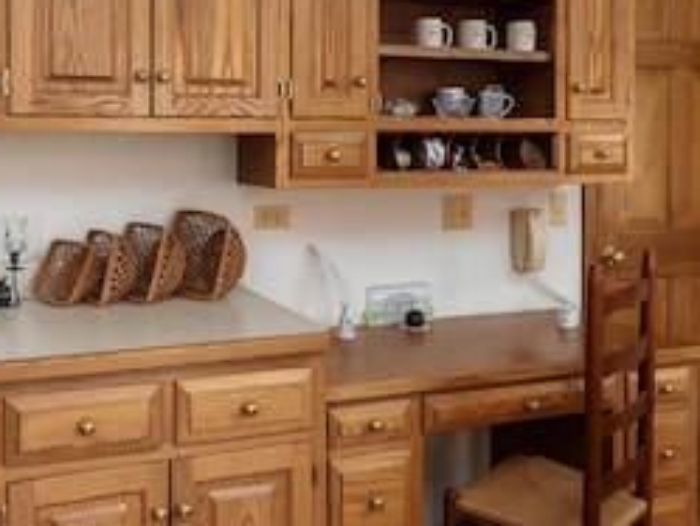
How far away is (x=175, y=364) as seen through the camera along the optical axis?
200 cm

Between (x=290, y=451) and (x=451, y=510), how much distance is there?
55cm

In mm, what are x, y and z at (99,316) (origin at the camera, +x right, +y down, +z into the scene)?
(-641, 135, 2271)

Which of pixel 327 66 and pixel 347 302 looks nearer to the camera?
pixel 327 66

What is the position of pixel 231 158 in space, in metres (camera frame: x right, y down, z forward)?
(-0.36, -0.32, 2.71)

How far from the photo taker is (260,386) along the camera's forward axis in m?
2.11

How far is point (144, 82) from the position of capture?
2.23 metres

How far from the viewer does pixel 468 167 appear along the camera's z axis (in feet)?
9.43

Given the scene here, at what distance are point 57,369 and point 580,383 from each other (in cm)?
147

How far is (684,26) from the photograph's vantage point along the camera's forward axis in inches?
141

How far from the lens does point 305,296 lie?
9.53 ft

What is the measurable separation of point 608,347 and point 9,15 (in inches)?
73.6

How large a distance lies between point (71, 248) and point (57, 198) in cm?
18

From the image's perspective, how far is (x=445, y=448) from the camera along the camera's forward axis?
3123 millimetres

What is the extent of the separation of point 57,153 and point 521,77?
151 centimetres

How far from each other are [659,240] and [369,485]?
5.96 ft

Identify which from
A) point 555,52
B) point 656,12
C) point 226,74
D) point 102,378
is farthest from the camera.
point 656,12

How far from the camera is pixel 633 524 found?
2.48 m

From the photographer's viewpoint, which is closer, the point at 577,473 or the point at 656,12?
the point at 577,473

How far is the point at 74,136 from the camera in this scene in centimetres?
248

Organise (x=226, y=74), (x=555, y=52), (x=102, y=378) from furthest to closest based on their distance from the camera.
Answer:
(x=555, y=52), (x=226, y=74), (x=102, y=378)

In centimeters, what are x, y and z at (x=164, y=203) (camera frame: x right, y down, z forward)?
(-55, -18, 264)

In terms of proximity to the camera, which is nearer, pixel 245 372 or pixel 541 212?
pixel 245 372
